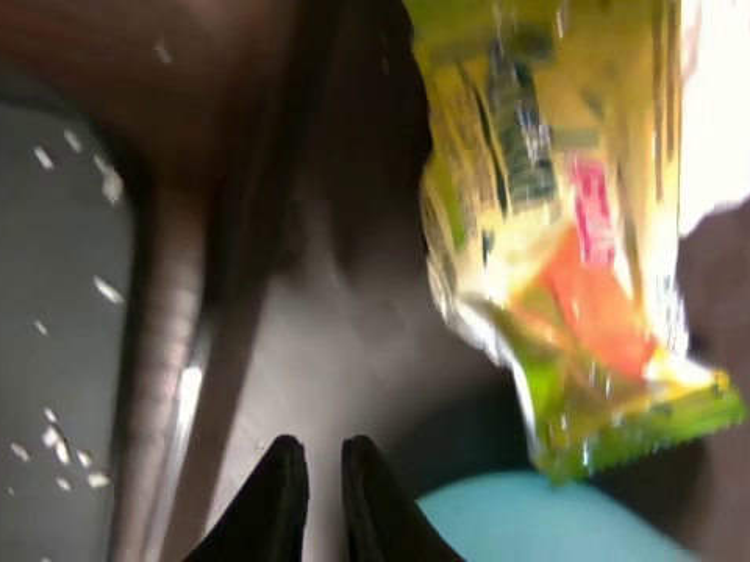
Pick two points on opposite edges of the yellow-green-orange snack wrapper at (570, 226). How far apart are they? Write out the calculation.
Real size ≈ 5.2 cm
Edges: (429, 249), (679, 210)
Size in the image = √((679 - 429)² + (249 - 210)²) = 253 px
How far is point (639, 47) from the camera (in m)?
0.09
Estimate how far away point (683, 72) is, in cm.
8.9
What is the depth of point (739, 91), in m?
0.10
